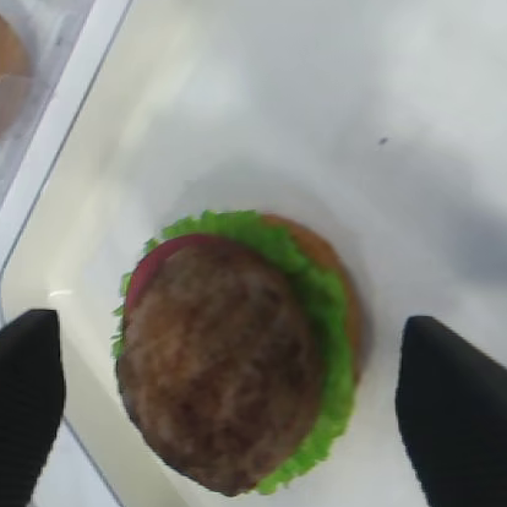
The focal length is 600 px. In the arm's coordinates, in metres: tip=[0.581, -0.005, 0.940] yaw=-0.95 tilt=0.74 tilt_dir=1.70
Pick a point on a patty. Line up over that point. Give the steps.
Patty: at (221, 364)
Going straight down, the gripper lands at: (441, 278)
Error right in the picture ≈ -0.057 m
Error up in the picture ≈ -0.029 m
Picture right, in the arm's axes = (cos(yaw), sin(yaw)) = (cos(-0.95), sin(-0.95)) = (0.582, -0.813)
Picture up, in the arm's axes = (-sin(yaw), cos(yaw)) = (0.813, 0.582)
Move = error right * picture right + error up * picture up = -0.057 * (0.582, -0.813) + (-0.029) * (0.813, 0.582) = (-0.057, 0.029) m
New position = tip + move = (0.581, -0.005) + (-0.057, 0.029) = (0.524, 0.024) m
Distance to move = sqrt((-0.057)^2 + 0.029^2) = 0.064 m
Already lined up (within 0.02 m)? 0.064 >= 0.02, so no
